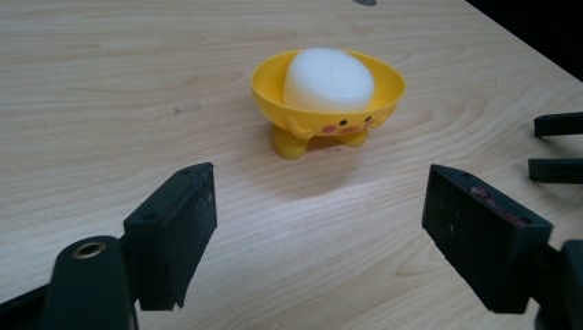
Check whether the width of the white ball at [329, 85] is under 10 cm. Reply YES or NO.
=> YES
camera to the yellow bowl at [300, 124] distance pls
=> 20.2 cm, roughly.
